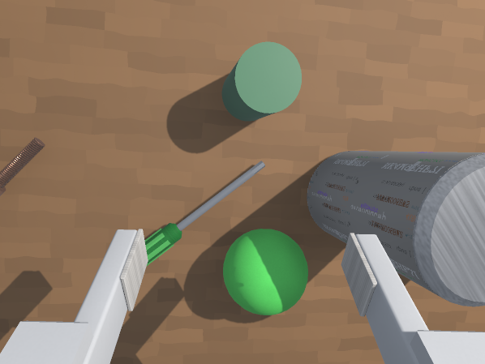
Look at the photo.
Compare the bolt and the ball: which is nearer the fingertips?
The ball.

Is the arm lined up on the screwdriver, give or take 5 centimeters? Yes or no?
No.

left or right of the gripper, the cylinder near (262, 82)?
Right.

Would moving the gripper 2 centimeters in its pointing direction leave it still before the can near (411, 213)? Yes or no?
No.

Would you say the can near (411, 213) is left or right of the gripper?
Right.

